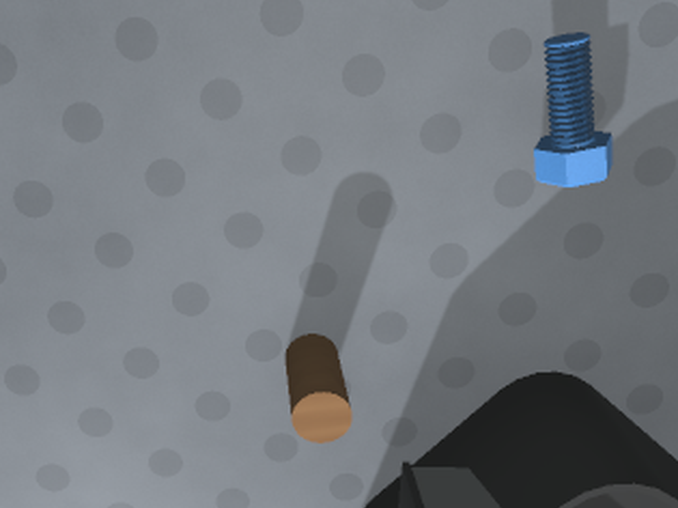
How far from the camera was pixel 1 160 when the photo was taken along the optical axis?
0.23 m

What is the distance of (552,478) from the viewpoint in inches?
9.48

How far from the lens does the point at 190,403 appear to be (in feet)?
0.90

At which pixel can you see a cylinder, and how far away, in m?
[317,388], 0.237 m

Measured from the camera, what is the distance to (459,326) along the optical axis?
27.3 centimetres

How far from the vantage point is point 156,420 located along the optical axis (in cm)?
27.4

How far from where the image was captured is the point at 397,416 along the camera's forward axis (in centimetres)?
28.4

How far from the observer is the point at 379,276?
263mm

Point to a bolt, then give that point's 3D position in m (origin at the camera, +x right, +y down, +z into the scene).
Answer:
(571, 119), at (0.062, -0.037, 0.235)
